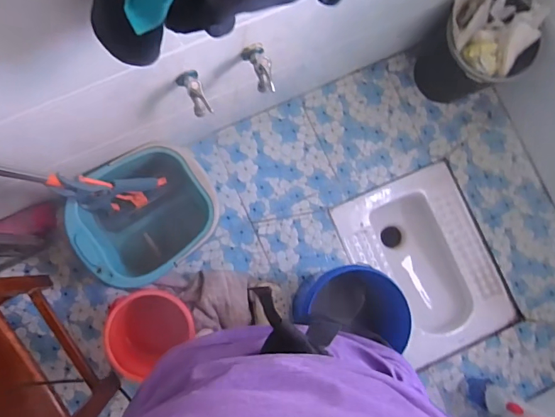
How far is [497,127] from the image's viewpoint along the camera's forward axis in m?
1.458

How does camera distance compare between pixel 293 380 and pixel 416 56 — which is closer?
pixel 293 380

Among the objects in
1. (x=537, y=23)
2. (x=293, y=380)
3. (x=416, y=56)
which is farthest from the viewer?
(x=416, y=56)

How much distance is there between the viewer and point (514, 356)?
1369 millimetres

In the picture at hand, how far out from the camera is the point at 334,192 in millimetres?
1369

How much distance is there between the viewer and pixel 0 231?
110.9 cm

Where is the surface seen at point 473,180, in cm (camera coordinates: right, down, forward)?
(61.5, -9.0, 143.3)

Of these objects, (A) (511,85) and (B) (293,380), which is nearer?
(B) (293,380)

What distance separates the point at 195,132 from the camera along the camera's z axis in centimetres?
126.8

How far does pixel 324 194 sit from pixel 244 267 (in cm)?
33.4

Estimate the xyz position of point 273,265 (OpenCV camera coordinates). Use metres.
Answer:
(-0.014, 0.171, 1.325)

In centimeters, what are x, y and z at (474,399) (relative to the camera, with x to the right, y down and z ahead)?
(57.1, 55.7, 133.2)

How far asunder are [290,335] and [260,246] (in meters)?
0.913

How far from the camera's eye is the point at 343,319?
52.21 inches

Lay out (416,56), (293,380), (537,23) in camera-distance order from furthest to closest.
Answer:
(416,56) > (537,23) > (293,380)

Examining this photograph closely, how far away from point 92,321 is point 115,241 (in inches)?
10.07

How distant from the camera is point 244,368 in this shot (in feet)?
1.066

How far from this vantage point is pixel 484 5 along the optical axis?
45.50 inches

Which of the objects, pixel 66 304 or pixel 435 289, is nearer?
pixel 66 304

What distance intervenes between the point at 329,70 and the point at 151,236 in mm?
740

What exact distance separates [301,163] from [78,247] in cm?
68.8

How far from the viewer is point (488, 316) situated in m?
1.393

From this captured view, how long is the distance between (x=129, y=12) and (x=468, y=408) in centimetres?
141.3
